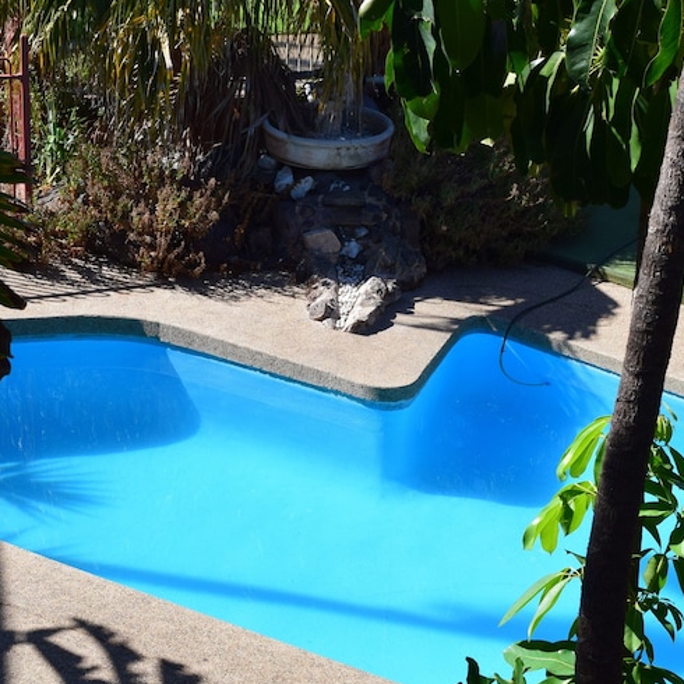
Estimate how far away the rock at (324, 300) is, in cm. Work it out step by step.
Endpoints: (322, 278), (322, 322)
True size ≈ 32.6 cm
Size in pixels = 322 - 278 = 44 px
Focal length ≈ 1340 px
Distance from the camera = focal length * true size / size in pixels = 1340 * 32.6 / 44 = 992.8 cm
